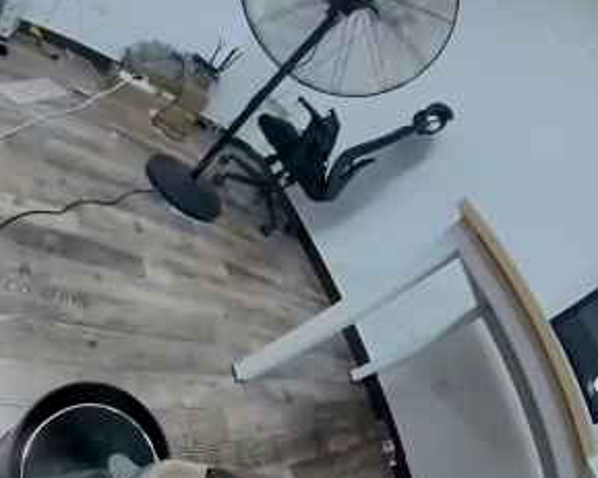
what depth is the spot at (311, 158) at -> About 1.89 m.
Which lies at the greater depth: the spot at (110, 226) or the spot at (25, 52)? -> That's the spot at (25, 52).
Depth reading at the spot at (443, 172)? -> 1.98 m.
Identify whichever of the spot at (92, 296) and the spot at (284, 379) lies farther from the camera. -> It's the spot at (284, 379).
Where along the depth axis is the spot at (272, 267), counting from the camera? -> The depth is 1.69 m.
